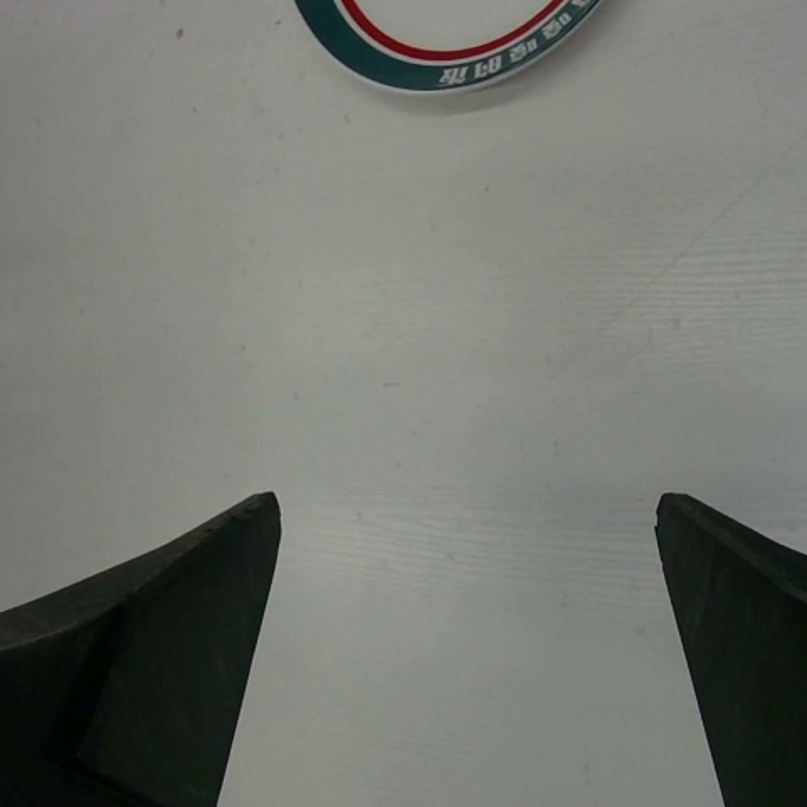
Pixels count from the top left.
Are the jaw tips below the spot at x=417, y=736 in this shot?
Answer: no
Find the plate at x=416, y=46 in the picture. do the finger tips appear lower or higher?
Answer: lower
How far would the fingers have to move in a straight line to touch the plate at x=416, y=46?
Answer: 27.8 centimeters
